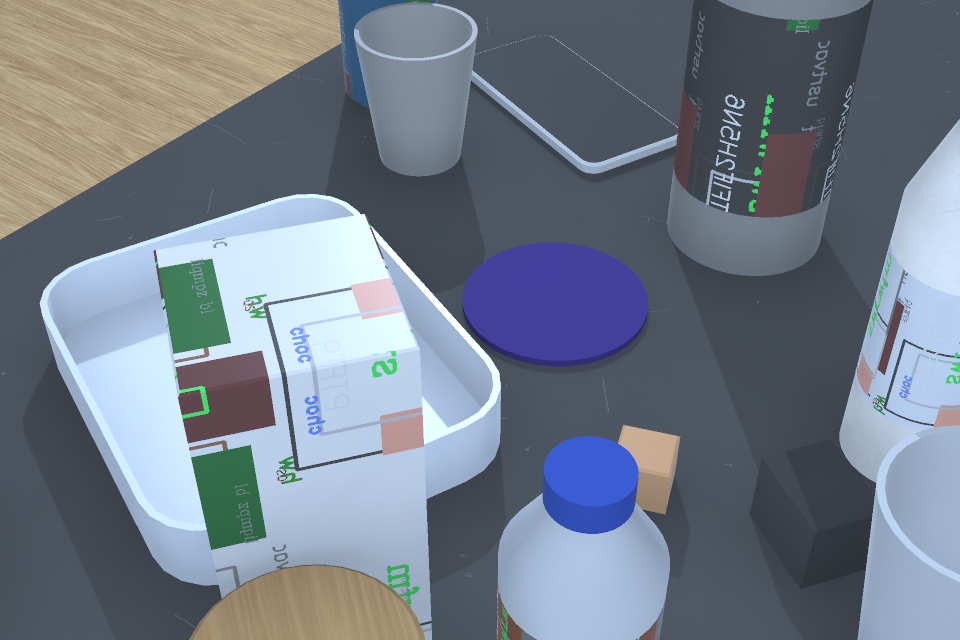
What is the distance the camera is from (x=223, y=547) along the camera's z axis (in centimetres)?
39.4

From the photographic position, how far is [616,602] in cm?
39.7

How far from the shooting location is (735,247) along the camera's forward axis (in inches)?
26.77

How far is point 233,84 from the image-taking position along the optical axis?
89.38 inches

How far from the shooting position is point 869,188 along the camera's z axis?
0.76 m

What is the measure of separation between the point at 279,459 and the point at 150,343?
11.41 inches

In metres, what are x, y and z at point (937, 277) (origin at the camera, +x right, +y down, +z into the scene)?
(0.182, -0.017, 0.495)

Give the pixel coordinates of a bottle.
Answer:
(583, 553)

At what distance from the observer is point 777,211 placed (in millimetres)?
662

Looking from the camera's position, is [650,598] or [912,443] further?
[912,443]

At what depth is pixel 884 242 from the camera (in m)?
0.71

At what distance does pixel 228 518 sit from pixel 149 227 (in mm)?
376

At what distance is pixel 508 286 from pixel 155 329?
0.620ft

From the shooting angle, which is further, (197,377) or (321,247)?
(321,247)

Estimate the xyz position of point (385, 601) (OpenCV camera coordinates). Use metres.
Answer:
(-0.030, 0.088, 0.390)

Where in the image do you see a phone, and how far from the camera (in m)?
(572, 104), 0.815 m

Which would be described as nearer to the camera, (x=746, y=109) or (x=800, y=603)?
(x=800, y=603)

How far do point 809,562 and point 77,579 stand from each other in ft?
1.02

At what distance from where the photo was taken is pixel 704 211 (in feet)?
2.22
